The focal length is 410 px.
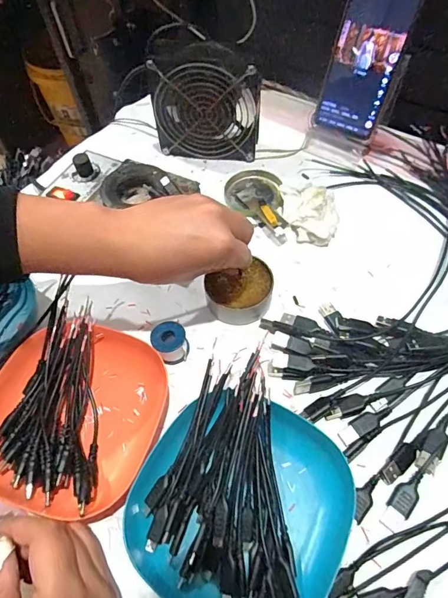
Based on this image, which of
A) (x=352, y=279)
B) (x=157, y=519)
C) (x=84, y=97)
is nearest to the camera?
(x=157, y=519)

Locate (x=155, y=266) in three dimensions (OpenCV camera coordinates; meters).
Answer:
(-0.050, -0.023, 0.297)

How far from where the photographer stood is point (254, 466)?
295 millimetres

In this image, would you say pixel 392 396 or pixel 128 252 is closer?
pixel 128 252

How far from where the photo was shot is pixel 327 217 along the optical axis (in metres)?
0.427

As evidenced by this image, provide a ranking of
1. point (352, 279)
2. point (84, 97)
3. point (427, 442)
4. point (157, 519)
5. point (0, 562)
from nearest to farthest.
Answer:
point (0, 562), point (157, 519), point (427, 442), point (352, 279), point (84, 97)

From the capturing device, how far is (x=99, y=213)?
292 millimetres

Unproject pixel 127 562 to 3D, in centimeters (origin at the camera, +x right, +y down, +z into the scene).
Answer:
(-6.7, 18.3, 28.5)

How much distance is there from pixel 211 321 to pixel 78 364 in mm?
122

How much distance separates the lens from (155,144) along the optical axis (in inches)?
20.67

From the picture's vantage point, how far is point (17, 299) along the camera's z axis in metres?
0.390

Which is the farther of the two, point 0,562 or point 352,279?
point 352,279

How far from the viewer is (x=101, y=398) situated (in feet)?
1.127

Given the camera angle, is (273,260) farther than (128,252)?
Yes

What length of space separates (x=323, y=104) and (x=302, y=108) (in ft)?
0.231

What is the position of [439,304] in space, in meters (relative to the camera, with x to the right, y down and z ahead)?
(0.198, 0.005, 0.377)

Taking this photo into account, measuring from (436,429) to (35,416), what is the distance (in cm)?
31.4

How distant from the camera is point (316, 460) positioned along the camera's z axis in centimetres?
29.6

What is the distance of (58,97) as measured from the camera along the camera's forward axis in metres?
1.109

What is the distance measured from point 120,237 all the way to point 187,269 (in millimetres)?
53

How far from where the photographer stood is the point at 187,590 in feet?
0.875

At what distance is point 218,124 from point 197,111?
2.8cm

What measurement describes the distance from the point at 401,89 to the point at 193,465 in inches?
18.73
